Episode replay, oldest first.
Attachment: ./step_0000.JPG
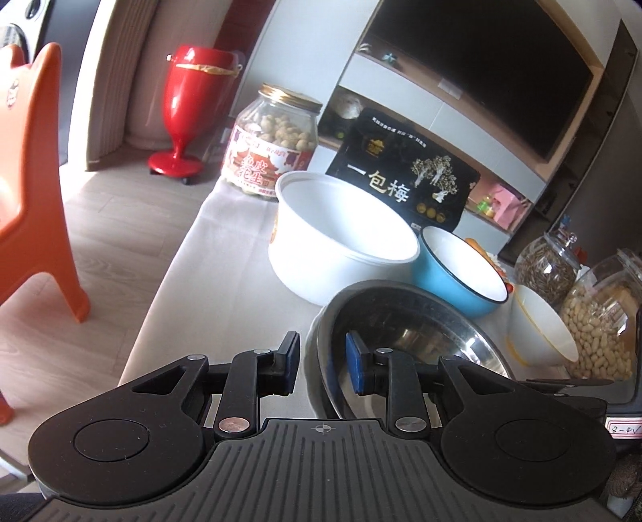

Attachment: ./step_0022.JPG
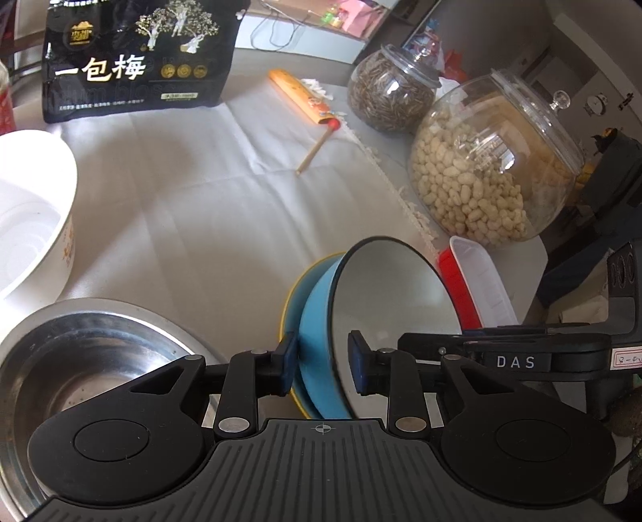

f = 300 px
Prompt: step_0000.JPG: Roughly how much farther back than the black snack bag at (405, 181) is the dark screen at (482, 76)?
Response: I'd say 93.0 centimetres.

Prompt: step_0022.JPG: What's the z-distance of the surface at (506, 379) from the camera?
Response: It's 7.3 centimetres away.

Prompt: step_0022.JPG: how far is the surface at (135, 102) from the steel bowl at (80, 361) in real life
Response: I get 29.0 centimetres.

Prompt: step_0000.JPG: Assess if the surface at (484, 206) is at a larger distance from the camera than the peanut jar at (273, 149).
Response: Yes

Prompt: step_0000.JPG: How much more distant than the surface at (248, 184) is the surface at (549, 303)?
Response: Around 16.8 centimetres deeper.

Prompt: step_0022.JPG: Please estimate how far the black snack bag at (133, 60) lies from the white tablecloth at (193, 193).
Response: approx 18.3 centimetres

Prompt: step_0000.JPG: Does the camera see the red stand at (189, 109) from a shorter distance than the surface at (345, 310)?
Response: No

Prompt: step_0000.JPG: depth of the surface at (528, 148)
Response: Maybe 170.7 centimetres.

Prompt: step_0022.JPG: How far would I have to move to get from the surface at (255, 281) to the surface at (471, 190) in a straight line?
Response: About 30.3 centimetres, straight-line.

